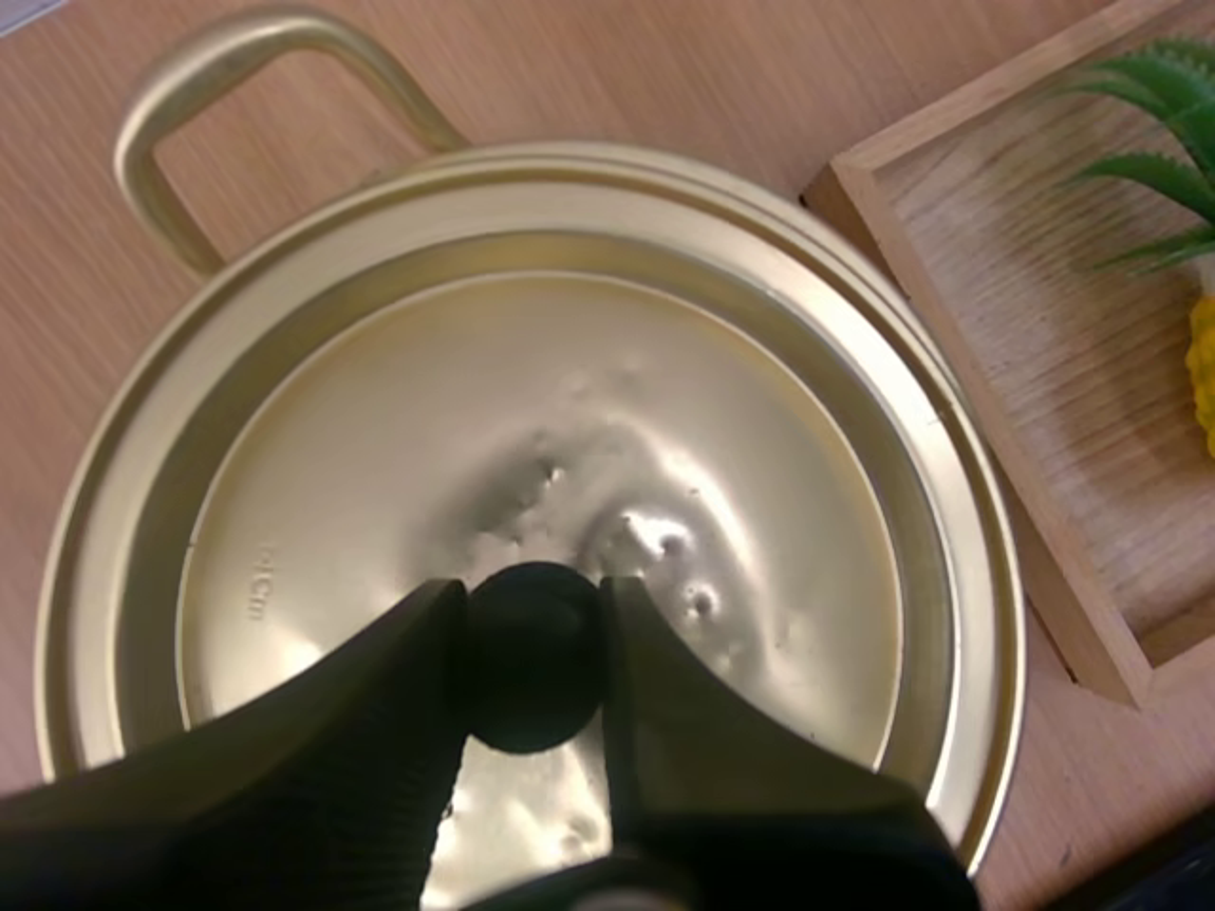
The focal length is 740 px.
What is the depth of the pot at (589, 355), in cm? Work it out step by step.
Physical size ≈ 15.7 cm
Edges: (122, 388), (994, 476)
Size in the image = √((994 − 122)² + (476 − 388)²) = 876 px
Distance = focal length × physical size ÷ size in the image = 740 × 15.7 ÷ 876 = 13.3 cm
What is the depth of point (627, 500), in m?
0.148
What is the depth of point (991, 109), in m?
0.191
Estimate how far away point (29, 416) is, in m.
0.202
